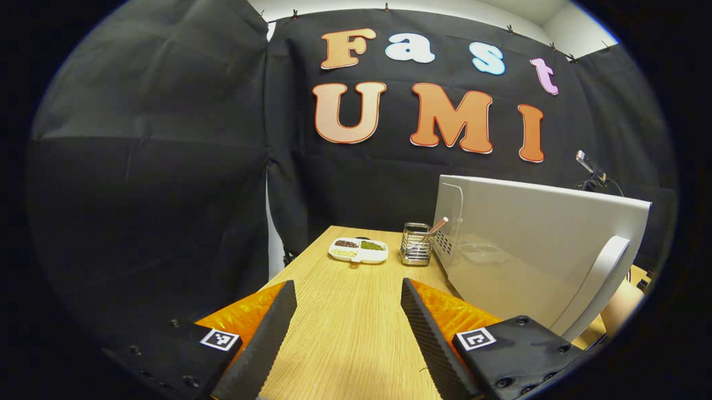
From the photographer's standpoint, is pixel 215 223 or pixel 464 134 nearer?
pixel 215 223

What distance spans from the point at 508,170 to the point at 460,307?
937 mm

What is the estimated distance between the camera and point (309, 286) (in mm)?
370

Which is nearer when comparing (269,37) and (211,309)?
(211,309)

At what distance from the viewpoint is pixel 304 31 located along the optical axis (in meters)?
0.854

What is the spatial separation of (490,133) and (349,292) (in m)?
0.872

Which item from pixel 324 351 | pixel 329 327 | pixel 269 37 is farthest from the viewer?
pixel 269 37

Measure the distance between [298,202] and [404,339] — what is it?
940 mm

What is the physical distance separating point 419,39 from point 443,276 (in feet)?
3.722

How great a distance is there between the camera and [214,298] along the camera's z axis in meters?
0.625

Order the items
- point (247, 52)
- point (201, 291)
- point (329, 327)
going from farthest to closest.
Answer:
point (247, 52), point (201, 291), point (329, 327)

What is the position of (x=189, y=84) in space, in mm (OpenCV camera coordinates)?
(-542, -426, 462)

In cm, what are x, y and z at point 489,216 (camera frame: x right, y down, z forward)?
(21.3, 3.2, 30.2)

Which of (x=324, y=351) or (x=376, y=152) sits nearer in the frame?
(x=324, y=351)

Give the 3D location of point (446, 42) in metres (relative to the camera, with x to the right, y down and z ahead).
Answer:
(0.462, -0.865, 0.733)

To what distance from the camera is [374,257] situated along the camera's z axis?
53.9cm

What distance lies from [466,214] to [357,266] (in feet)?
0.915

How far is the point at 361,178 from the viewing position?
0.923m

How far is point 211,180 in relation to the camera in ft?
2.081

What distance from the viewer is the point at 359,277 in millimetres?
441

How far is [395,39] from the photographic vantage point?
78.2 centimetres

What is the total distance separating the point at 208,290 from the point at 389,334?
707 millimetres

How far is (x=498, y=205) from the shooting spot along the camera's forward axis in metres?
0.279
